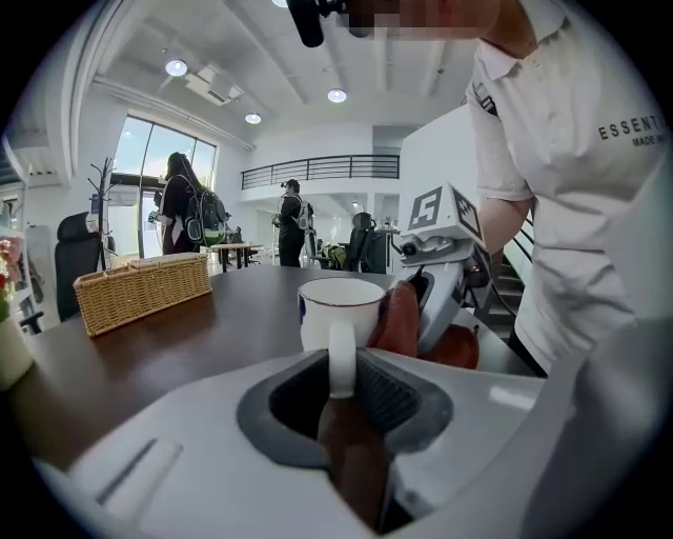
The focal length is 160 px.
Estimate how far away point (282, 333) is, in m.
0.22
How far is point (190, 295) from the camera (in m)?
0.30
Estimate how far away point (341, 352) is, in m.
0.10
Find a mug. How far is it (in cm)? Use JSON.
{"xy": [340, 308], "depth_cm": 11.7}
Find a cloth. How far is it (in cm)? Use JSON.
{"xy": [400, 320], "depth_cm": 10.5}
